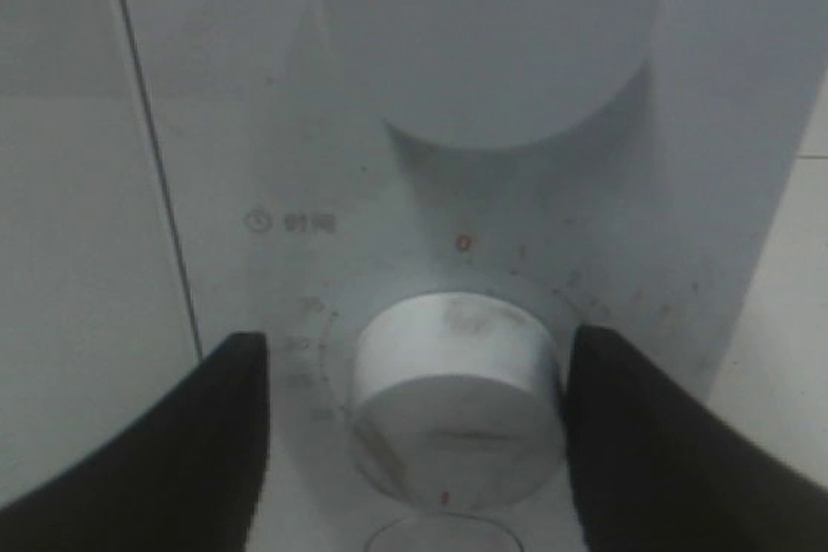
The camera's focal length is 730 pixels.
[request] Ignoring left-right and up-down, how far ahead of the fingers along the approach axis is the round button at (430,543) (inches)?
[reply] 1.0
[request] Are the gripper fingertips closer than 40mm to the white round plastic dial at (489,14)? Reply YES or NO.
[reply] NO.
